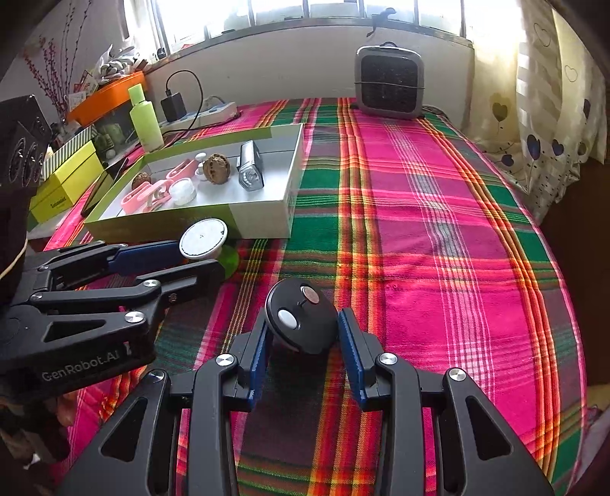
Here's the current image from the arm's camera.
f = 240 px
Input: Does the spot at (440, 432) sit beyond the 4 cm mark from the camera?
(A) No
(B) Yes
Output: B
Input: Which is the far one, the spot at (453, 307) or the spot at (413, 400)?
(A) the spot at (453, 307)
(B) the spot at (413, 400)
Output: A
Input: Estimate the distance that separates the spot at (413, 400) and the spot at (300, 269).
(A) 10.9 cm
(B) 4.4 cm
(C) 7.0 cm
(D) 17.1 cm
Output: A
